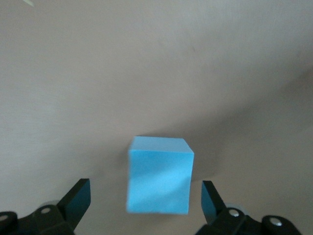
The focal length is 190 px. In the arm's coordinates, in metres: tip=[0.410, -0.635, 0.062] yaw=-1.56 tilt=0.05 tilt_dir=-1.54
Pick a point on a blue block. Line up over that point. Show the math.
Blue block: pixel (159, 176)
Where the gripper would land: (146, 189)
Gap right in the image: about 0.012 m
Gap up in the image: about 0.012 m
Image right, in the arm's axes = (cos(yaw), sin(yaw)) = (cos(-1.56), sin(-1.56)) = (0.011, -1.000)
Image up, in the arm's axes = (-sin(yaw), cos(yaw)) = (1.000, 0.011)
Move = gap right * image right + gap up * image up = 0.012 * (0.011, -1.000) + 0.012 * (1.000, 0.011) = (0.012, -0.012) m
New position = tip + move = (0.410, -0.635) + (0.012, -0.012) = (0.422, -0.647) m
Distance to move = sqrt(0.012^2 + (-0.012)^2) = 0.017 m
Lined up before the move (within 0.02 m)? 0.017 < 0.02, so yes
